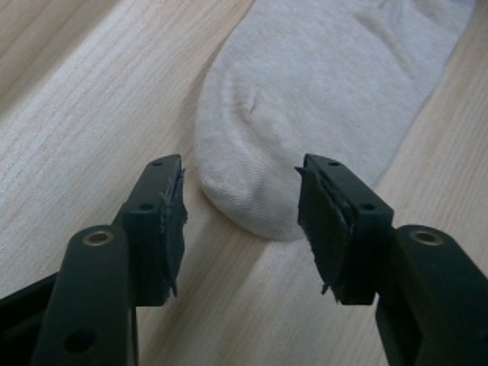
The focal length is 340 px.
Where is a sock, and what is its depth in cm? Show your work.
Position in the image: (326, 72)
Opposite edges: (229, 38), (401, 140)
Size in the image = √((401 − 229)² + (140 − 38)²) = 200 px
Actual size ≈ 8.4 cm
Depth = focal length × actual size ÷ size in the image = 340 × 8.4 ÷ 200 = 14.3 cm
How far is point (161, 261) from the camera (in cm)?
7.6
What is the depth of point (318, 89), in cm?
14.2
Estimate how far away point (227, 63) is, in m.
0.137
